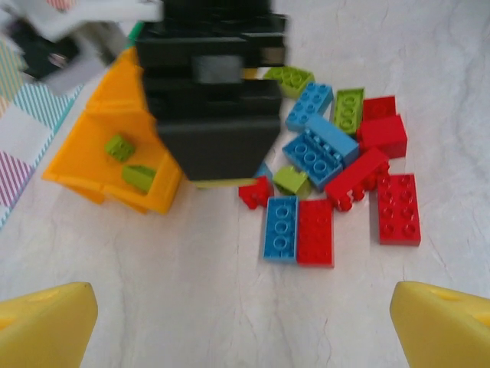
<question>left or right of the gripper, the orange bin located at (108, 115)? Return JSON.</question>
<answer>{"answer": "left"}</answer>
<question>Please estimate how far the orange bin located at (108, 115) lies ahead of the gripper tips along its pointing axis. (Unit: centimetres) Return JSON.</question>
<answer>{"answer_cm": 34.9}</answer>
